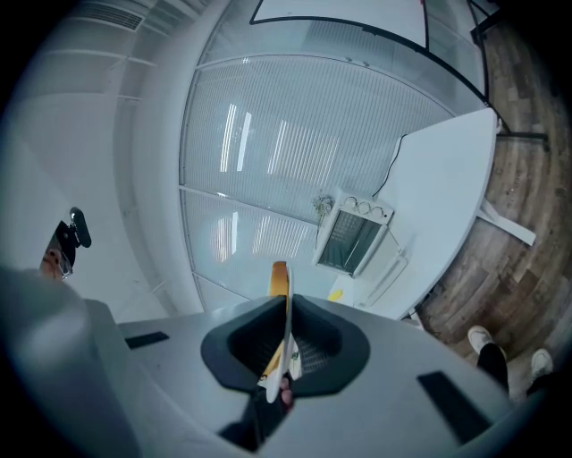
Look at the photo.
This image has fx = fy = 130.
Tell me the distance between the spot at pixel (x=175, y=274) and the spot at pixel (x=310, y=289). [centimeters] 206.1 cm.
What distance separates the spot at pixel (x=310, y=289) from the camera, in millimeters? 1163 mm.
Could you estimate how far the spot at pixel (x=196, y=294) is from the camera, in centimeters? 177.7 cm.
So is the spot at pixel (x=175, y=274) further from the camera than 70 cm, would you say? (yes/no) Yes.
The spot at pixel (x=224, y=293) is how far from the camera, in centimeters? 154.4 cm.
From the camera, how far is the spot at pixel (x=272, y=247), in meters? 1.078 m.
